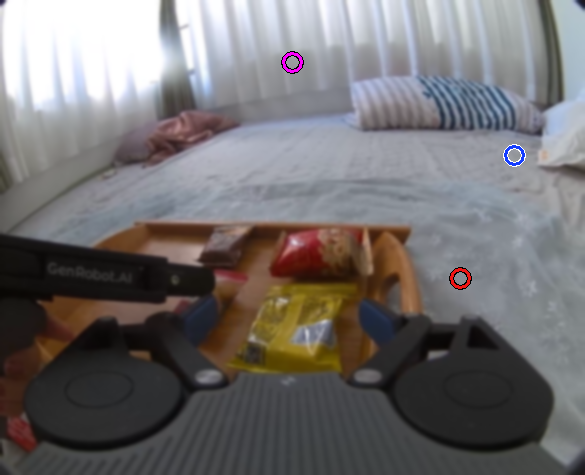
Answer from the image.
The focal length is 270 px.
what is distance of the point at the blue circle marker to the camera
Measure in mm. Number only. 546
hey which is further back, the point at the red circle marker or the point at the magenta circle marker point at the magenta circle marker
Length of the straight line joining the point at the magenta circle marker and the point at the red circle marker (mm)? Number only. 1500
